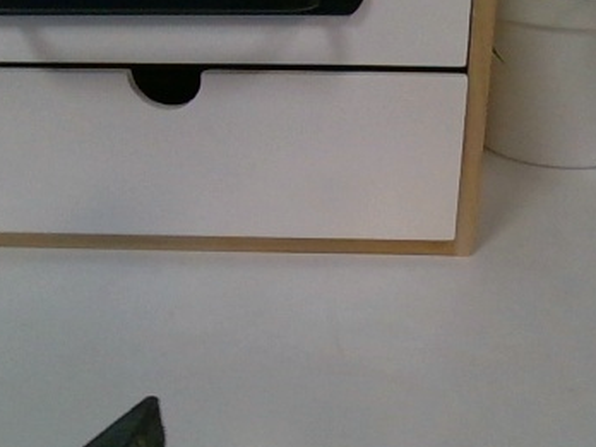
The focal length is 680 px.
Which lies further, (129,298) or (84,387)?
(129,298)

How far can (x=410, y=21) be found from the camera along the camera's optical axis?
1.140 ft

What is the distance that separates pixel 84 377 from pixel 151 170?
0.413ft

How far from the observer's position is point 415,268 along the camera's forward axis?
407 millimetres

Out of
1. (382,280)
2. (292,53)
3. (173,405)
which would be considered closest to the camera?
(173,405)

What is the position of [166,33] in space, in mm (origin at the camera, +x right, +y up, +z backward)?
(-66, 97, -363)

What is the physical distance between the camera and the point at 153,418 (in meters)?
0.097

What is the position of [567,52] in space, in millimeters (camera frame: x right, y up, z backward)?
(189, 120, -468)

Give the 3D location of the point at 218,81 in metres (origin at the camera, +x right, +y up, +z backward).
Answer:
(-0.042, 0.075, -0.372)

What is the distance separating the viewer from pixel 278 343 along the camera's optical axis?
351 mm

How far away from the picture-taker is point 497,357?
1.090 feet

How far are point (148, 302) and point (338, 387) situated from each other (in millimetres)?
128

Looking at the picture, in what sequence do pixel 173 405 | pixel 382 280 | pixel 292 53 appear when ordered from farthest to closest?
pixel 382 280 > pixel 292 53 > pixel 173 405

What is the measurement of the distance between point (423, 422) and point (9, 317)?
0.233 metres

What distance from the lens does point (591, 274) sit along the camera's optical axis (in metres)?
0.394

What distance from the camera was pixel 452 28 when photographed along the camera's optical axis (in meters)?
0.346

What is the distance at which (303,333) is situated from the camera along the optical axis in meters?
0.357

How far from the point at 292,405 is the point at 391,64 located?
0.594ft

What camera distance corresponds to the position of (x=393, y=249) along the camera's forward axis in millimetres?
416

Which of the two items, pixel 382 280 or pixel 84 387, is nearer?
pixel 84 387

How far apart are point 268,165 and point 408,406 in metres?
0.161

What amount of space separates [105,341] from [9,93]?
0.483 feet

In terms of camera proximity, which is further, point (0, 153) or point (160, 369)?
point (0, 153)
